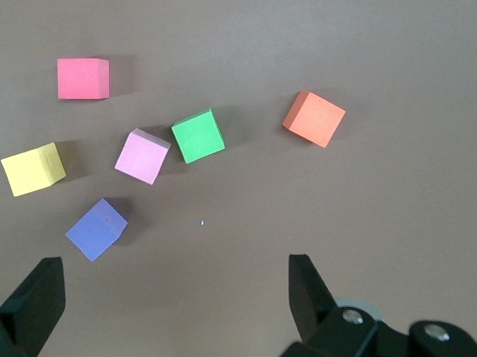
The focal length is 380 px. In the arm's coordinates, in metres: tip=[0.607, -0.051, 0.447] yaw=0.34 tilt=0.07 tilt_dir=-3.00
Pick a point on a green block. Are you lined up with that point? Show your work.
Green block: at (197, 134)
Going straight down, the gripper lands at: (209, 137)
Offset right in the image ≈ -0.017 m
Offset up in the image ≈ 0.004 m
Image right, in the arm's axes = (cos(yaw), sin(yaw)) = (cos(0.34), sin(0.34)) = (0.943, 0.333)
Image up, in the arm's axes = (-sin(yaw), cos(yaw)) = (-0.333, 0.943)
Move = offset right × image right + offset up × image up = -0.017 × (0.943, 0.333) + 0.004 × (-0.333, 0.943) = (-0.017, -0.002) m
Goal = tip + move = (0.607, -0.051) + (-0.017, -0.002) = (0.590, -0.053) m
Length of the move = √((-0.017)² + (-0.002)²) = 0.017 m
Lined up (within 0.02 m)? 0.017 < 0.02, so yes
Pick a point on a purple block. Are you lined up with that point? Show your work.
Purple block: at (102, 226)
Going straight down, the gripper lands at: (209, 137)
Offset right in the image ≈ -0.165 m
Offset up in the image ≈ -0.136 m
Image right, in the arm's axes = (cos(yaw), sin(yaw)) = (cos(0.34), sin(0.34)) = (0.943, 0.333)
Image up, in the arm's axes = (-sin(yaw), cos(yaw)) = (-0.333, 0.943)
Move = offset right × image right + offset up × image up = -0.165 × (0.943, 0.333) + (-0.136) × (-0.333, 0.943) = (-0.110, -0.183) m
Goal = tip + move = (0.607, -0.051) + (-0.110, -0.183) = (0.497, -0.234) m
Length of the move = √((-0.110)² + (-0.183)²) = 0.214 m
Lined up (within 0.02 m)? 0.214 ≥ 0.02, so no
